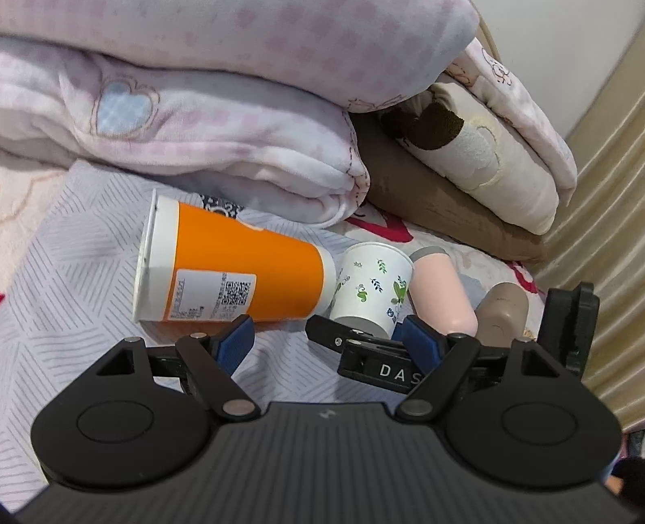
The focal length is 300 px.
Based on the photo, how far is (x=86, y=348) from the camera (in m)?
0.144

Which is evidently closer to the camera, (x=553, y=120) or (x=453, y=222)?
(x=453, y=222)

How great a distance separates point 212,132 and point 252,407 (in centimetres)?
23.7

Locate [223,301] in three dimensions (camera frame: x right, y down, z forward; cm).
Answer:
(-5.8, 2.3, 17.0)

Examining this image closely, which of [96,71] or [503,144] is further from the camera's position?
[503,144]

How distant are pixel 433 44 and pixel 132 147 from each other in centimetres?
29.4

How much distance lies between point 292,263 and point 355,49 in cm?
18.5

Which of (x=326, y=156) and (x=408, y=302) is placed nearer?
(x=326, y=156)

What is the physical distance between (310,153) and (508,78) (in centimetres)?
40.9

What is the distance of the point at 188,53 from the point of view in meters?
0.191

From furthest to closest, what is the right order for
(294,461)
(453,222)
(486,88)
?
1. (453,222)
2. (486,88)
3. (294,461)

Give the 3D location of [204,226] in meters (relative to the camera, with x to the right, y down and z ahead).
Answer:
(-0.067, -0.020, 0.163)

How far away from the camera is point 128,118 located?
205 millimetres

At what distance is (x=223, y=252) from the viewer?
0.165 meters

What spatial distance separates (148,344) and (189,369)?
125 millimetres

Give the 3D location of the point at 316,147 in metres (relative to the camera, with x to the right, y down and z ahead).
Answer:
(-0.006, -0.108, 0.270)

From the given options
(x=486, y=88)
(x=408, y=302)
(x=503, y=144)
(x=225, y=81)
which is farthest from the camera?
(x=503, y=144)

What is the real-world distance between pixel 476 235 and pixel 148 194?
585 mm

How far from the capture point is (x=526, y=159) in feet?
1.545

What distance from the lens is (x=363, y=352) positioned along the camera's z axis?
0.161 meters

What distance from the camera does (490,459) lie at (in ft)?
0.136

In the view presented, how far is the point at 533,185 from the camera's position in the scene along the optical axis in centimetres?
49.7

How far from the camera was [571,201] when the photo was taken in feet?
2.951
